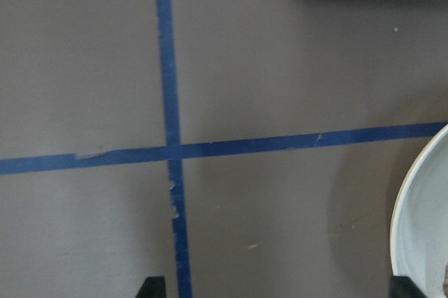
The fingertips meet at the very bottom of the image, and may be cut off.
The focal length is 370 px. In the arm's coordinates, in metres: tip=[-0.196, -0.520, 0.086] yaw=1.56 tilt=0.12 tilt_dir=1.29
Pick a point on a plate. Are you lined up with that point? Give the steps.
Plate: pixel (420, 247)
Spot straight below the gripper: (247, 214)
Offset right in the image ≈ 0.128 m
Offset up in the image ≈ -0.032 m
Image right, in the arm's axes = (cos(yaw), sin(yaw)) = (cos(1.56), sin(1.56)) = (0.011, 1.000)
Image up, in the arm's axes = (-sin(yaw), cos(yaw)) = (-1.000, 0.011)
Move = offset right * image right + offset up * image up = 0.128 * (0.011, 1.000) + (-0.032) * (-1.000, 0.011) = (0.033, 0.128) m
Target = tip + move = (-0.196, -0.520) + (0.033, 0.128) = (-0.163, -0.392) m
Distance to move = sqrt(0.033^2 + 0.128^2) = 0.132 m
Lined up (within 0.02 m)? 0.132 >= 0.02, so no
